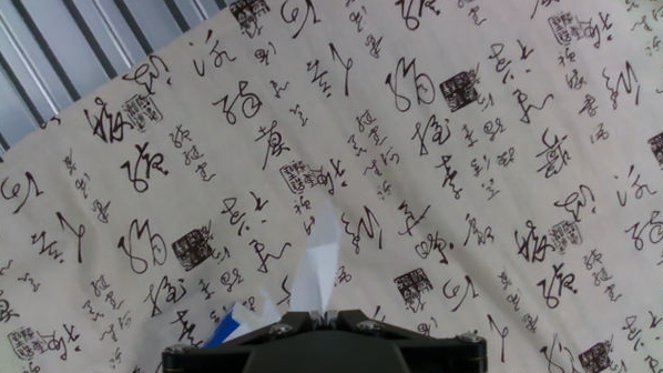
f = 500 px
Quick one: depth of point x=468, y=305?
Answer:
Relative to the camera, point x=468, y=305 sits at a depth of 50.1 centimeters.
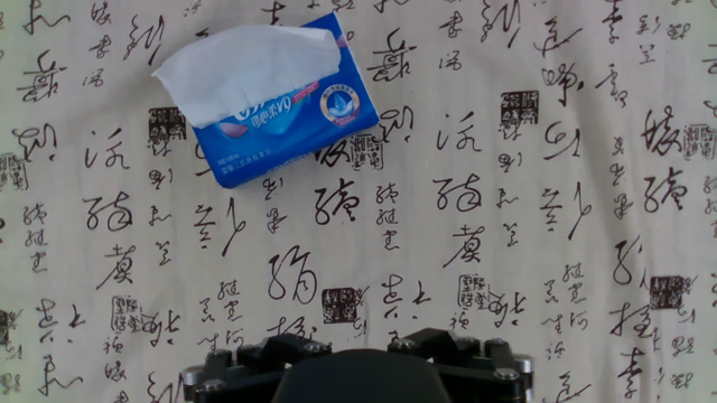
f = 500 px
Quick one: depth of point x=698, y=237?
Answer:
Relative to the camera, point x=698, y=237 sits at a depth of 44.3 centimeters.
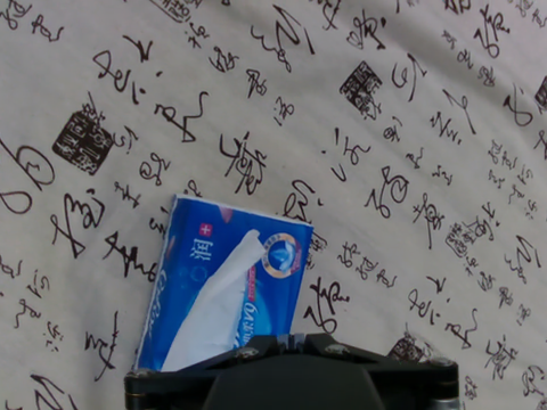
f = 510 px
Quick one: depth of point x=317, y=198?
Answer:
Relative to the camera, point x=317, y=198 sits at a depth of 40.5 centimeters.
